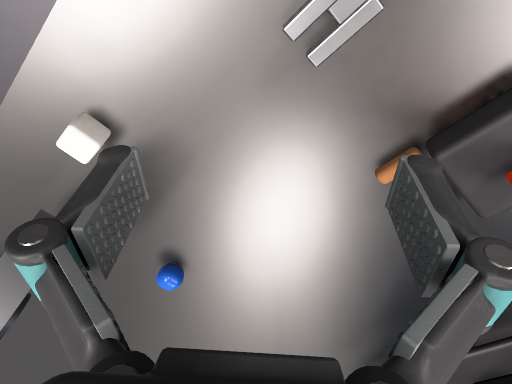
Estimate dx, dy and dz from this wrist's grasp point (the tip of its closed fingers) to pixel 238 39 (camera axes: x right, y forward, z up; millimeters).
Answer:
(-16, 106, 100)

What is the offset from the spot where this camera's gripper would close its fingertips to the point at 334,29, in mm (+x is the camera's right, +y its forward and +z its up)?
(47, 90, 99)

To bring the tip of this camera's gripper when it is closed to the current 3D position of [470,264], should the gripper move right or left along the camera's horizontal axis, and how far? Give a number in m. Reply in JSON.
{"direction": "right", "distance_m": 0.050}

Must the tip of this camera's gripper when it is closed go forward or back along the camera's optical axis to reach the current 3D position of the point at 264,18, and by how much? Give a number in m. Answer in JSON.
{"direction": "forward", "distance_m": 0.096}

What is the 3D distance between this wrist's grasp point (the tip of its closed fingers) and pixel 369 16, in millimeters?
148

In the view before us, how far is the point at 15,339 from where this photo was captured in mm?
567

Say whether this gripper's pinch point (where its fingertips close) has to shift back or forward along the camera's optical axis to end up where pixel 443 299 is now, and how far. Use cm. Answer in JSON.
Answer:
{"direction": "back", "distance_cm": 5.7}

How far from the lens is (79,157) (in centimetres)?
28.3

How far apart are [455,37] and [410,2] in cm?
4.1

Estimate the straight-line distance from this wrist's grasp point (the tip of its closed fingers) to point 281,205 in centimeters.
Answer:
20.5

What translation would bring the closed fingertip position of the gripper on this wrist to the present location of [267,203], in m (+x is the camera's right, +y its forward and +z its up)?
(0.007, 0.202, -0.018)

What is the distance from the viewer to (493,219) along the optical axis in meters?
0.332

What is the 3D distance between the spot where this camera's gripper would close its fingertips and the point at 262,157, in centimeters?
17.0

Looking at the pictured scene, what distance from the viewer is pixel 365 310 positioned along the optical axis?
444 millimetres

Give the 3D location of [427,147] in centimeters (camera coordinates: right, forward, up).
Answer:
(13.6, 27.6, 3.5)

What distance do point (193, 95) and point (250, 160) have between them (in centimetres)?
7.4

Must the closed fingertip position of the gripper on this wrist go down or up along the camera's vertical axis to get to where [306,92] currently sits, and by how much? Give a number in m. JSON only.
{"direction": "up", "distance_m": 0.069}

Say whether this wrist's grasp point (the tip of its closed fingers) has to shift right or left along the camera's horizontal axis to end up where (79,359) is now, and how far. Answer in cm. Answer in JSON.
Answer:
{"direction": "left", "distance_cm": 4.3}

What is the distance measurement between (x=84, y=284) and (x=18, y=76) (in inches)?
10.35

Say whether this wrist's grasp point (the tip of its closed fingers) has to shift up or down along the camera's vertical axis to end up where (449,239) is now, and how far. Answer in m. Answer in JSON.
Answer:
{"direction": "down", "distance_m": 0.019}
